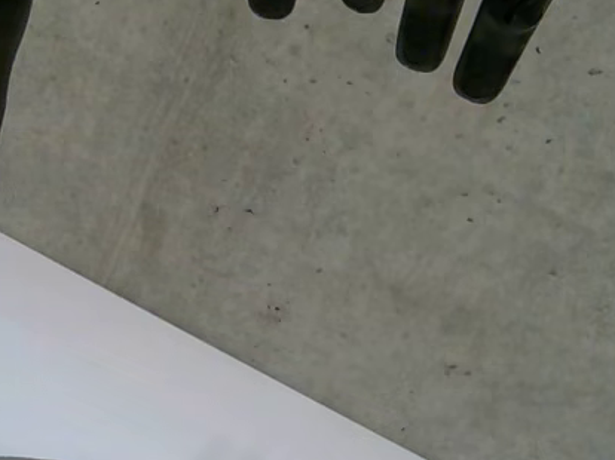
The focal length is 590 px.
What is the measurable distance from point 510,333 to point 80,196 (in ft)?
1.72

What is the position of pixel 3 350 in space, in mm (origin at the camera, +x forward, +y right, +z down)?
(496, -269, 108)

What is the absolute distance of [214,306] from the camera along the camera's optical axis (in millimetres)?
698

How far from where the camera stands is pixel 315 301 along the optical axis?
0.68 meters

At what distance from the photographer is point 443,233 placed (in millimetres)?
647

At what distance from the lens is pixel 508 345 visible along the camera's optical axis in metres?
0.65

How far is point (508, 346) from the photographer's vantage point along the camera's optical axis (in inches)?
25.62

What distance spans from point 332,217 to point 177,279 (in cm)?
20.3

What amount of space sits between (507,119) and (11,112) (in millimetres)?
593

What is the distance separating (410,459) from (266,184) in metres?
0.34

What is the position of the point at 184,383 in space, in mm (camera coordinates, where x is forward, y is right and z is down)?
(587, -125, 156)

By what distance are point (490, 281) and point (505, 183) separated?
10.5cm

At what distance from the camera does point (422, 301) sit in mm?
660

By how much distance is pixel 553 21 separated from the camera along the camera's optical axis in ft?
1.98

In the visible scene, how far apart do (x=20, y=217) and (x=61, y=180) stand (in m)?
0.08

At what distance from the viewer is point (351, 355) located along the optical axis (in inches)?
26.73

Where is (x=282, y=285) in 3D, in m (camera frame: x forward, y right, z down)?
(0.683, -0.029, 0.065)

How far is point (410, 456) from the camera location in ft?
2.18
